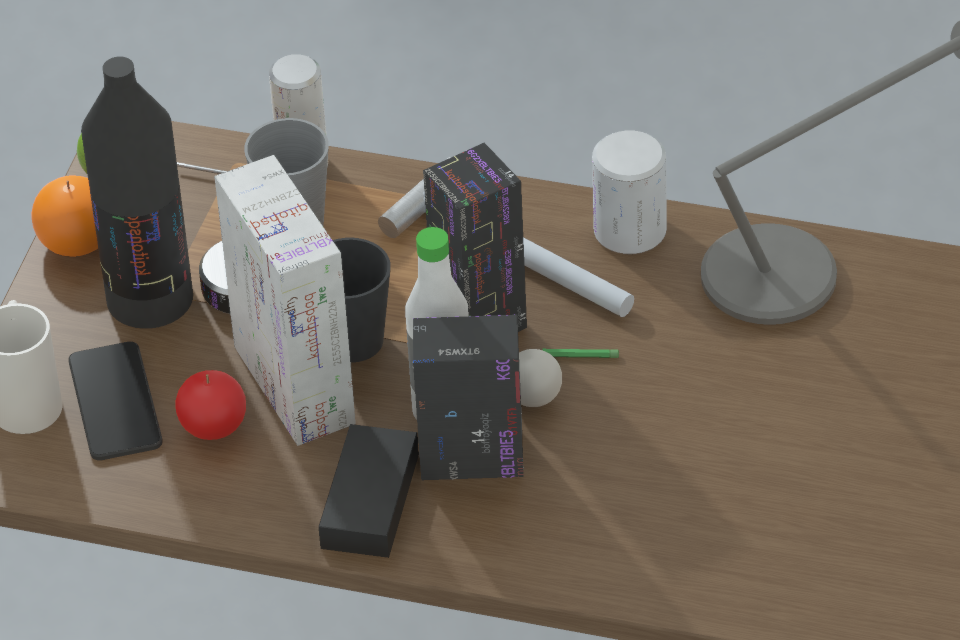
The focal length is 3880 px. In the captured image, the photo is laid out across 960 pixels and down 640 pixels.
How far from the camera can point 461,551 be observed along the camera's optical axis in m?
3.665

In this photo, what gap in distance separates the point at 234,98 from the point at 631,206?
158.2 cm

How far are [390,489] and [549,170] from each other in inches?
63.85

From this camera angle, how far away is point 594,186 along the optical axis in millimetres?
3901

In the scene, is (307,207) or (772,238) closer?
(307,207)

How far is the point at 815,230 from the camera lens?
3953 mm

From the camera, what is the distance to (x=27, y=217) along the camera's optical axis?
5223 mm

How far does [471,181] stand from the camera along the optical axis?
146.67 inches

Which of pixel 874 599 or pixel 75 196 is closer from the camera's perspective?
pixel 874 599

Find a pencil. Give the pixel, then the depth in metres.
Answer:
(583, 353), 3.833 metres

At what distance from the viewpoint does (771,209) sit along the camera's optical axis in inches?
203.97

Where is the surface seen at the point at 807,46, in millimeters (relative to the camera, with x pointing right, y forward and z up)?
(456, 5408, 381)

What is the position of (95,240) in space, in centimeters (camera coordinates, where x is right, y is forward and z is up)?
(-38.9, 393.1, 8.0)

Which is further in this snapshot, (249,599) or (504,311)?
(249,599)

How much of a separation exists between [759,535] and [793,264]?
349 mm

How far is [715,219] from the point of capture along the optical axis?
3969mm

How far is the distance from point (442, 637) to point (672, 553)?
106.3 cm

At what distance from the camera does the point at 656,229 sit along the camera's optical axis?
3.923m

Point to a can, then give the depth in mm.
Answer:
[629,192], 3871 mm
